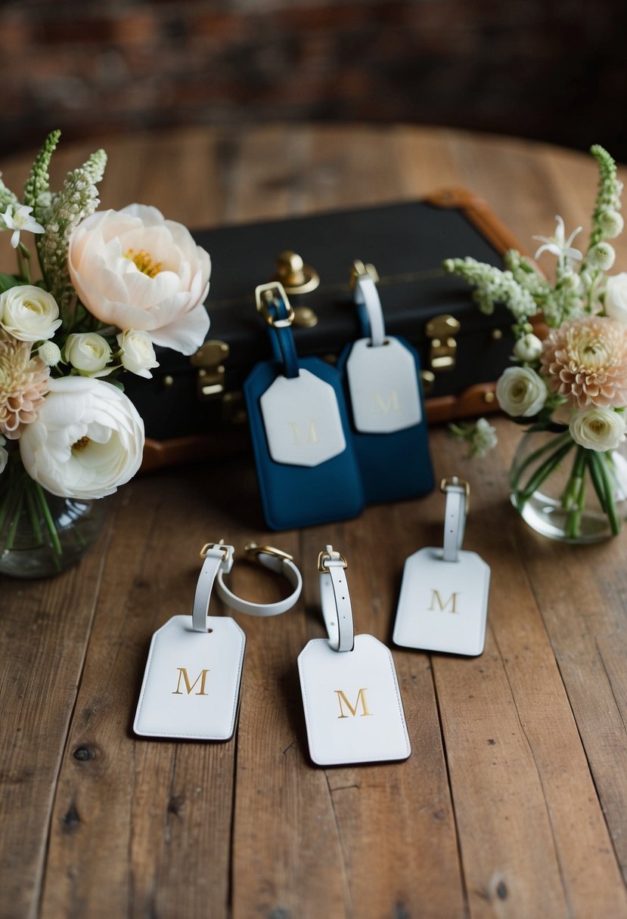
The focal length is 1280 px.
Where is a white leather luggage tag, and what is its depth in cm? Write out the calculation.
Position in the image: (349, 684)
Edge pixels: (327, 546), (364, 761)
Size in the image = √((364 - 327)² + (761 - 546)²) = 218 px
True size ≈ 15.3 cm
Distance = focal length × true size / size in the image = 1280 × 15.3 / 218 = 89.8 cm
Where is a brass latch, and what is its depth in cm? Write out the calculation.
Position in the image: (209, 369)
Edge pixels: (207, 398), (212, 339)
Size in the image = √((212 - 207)² + (398 - 339)²) = 59 px
True size ≈ 4.8 cm
Distance = focal length × true size / size in the image = 1280 × 4.8 / 59 = 104.1 cm
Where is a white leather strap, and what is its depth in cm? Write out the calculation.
Position in the image: (336, 600)
Edge pixels: (328, 546), (343, 651)
Size in the image = √((343 - 328)² + (651 - 546)²) = 106 px
True size ≈ 7.6 cm
Distance = focal length × true size / size in the image = 1280 × 7.6 / 106 = 91.8 cm
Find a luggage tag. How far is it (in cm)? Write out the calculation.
Position in the image: (299, 429)
Edge pixels: (271, 282), (317, 523)
Size in the image = √((317 - 271)² + (523 - 282)²) = 245 px
True size ≈ 19.5 cm
Distance = focal length × true size / size in the image = 1280 × 19.5 / 245 = 101.9 cm
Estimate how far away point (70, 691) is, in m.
0.91
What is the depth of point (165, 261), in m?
0.90
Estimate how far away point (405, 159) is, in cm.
146.5
